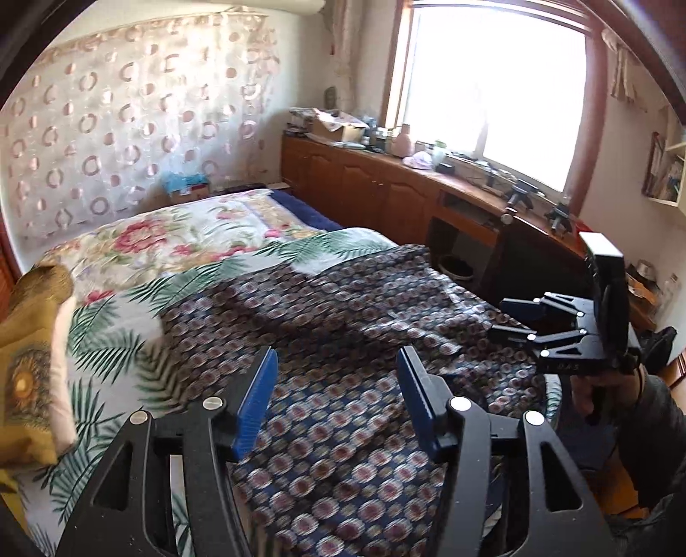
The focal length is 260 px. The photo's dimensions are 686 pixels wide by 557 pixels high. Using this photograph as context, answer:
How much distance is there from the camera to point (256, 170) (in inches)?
74.94

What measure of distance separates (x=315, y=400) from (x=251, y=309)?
0.117 meters

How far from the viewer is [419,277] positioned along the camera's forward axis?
36.3 cm

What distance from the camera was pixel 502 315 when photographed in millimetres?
297

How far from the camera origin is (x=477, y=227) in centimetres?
106.1

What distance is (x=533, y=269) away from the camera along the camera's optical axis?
0.581 m

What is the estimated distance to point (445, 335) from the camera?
28.6 cm

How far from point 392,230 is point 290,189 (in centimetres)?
100.9

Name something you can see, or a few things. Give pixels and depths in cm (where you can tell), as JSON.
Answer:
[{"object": "wooden cabinet", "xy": [365, 188], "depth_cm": 148.7}, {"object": "bright window", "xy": [493, 85]}, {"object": "dark blue garment", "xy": [343, 325], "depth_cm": 25.6}, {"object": "floral quilt", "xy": [171, 235], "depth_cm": 90.8}]

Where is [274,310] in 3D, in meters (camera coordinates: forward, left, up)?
(0.267, 0.063, -0.023)

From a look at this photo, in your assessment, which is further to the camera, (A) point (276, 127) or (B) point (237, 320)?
(A) point (276, 127)

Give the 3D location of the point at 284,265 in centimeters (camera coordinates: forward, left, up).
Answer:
(32.7, 6.4, 2.9)

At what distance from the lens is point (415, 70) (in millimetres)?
1320

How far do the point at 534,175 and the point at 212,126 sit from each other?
2123 millimetres

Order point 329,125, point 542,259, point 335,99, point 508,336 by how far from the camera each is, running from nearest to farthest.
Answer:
point 508,336
point 542,259
point 329,125
point 335,99

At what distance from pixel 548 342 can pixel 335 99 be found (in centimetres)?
220.3

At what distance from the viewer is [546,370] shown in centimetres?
16.7

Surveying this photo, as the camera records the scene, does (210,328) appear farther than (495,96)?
No
